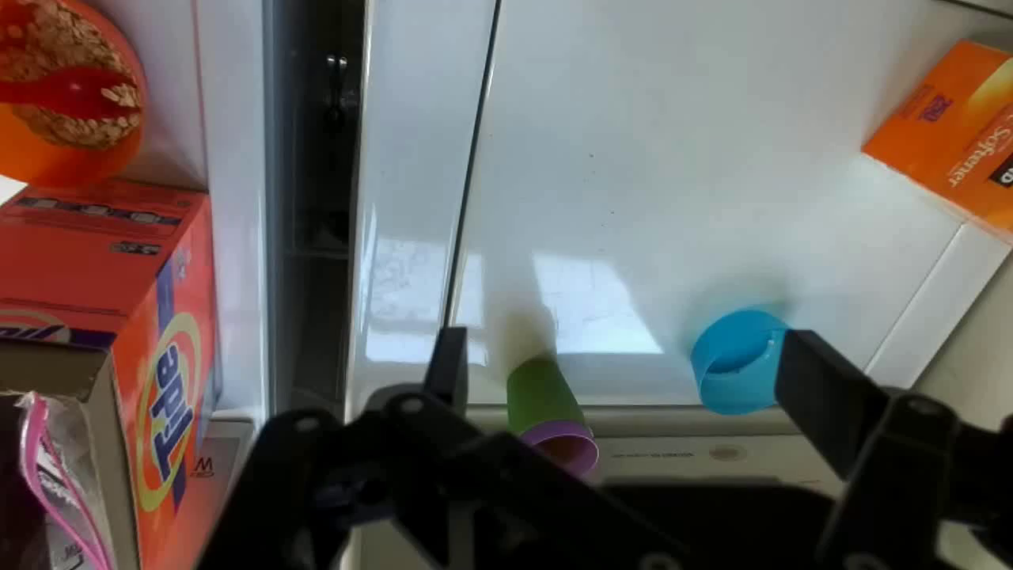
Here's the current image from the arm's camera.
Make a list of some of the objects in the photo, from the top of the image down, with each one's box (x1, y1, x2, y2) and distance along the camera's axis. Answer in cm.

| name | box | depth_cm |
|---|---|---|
| orange bowl | [0, 0, 148, 187] | 35.9 |
| orange Tide detergent box | [863, 40, 1013, 241] | 45.4 |
| red spoon | [0, 66, 140, 120] | 34.6 |
| orange Tide detergent box | [0, 180, 220, 570] | 30.1 |
| blue plastic cup | [691, 310, 787, 415] | 59.9 |
| green cup | [507, 356, 599, 477] | 51.5 |
| pink-zippered plastic bag | [18, 393, 112, 570] | 28.2 |

